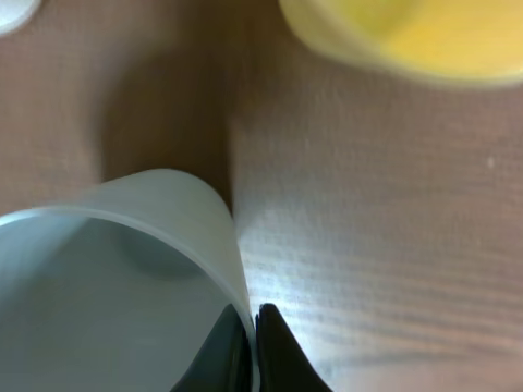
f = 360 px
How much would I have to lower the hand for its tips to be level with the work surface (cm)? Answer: 6.8 cm
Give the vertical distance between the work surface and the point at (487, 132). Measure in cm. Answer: 0.0 cm
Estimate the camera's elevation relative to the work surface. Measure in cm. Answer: 15.0 cm
